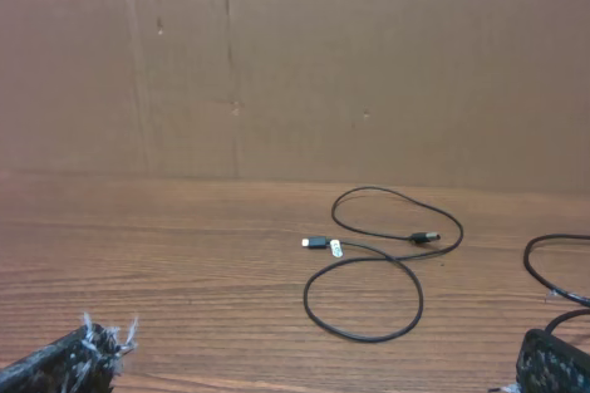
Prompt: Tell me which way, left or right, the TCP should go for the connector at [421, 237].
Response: Right

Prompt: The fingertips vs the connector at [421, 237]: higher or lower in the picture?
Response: Lower

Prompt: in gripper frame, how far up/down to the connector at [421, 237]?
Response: Down by 17 cm

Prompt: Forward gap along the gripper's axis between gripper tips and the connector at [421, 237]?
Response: 34 cm

